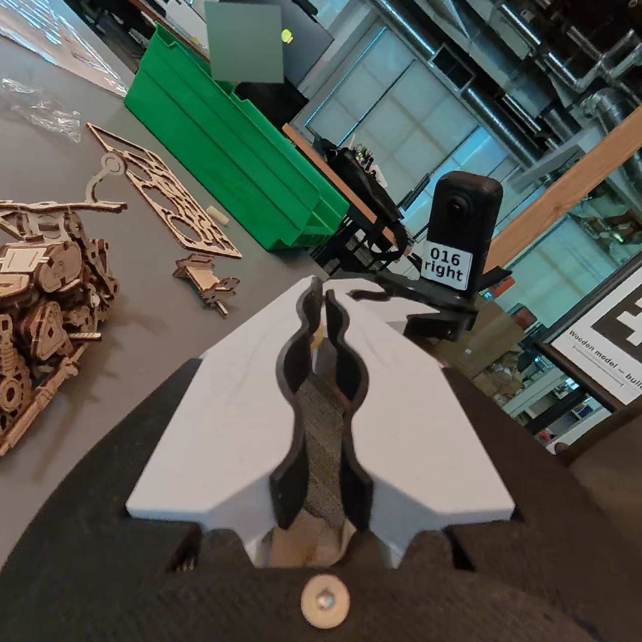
Operator: how far away is the plastic wrapper @ x=42, y=109 from the camera in this shot
(Unit: meters)
Robot: 0.339
Operator: From where this photo was taken, how far away is the part-built wooden motorcycle @ x=0, y=328? (Unit: meters)
Robot: 0.131
Operator: Quick one: depth of the green bin @ x=225, y=150? (Unit: meters)
Robot: 0.500
